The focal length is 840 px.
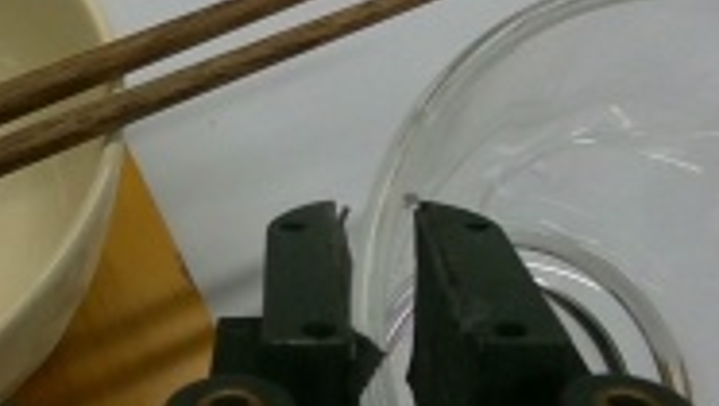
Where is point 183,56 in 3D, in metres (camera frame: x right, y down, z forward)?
(-0.051, -0.042, 0.238)

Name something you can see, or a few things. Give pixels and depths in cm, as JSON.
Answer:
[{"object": "orange-brown wooden coaster", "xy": [129, 330], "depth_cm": 18.9}]

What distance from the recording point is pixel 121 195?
0.685 feet

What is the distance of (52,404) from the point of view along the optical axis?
17.8cm

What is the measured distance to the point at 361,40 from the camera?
0.255 m

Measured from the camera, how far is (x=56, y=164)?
179mm

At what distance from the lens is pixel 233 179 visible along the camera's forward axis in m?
0.221

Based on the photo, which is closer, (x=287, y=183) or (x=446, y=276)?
(x=446, y=276)

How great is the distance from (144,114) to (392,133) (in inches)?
4.25

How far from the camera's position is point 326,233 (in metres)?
0.105

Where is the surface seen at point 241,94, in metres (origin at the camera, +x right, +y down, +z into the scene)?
(-0.034, -0.031, 0.236)

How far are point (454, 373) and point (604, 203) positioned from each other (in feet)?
0.394

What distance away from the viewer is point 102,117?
0.440 feet

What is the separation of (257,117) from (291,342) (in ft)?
0.523

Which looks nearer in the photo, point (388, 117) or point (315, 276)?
point (315, 276)

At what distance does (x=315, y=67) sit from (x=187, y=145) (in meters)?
0.046

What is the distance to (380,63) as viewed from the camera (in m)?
0.251

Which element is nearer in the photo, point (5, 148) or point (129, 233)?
point (5, 148)
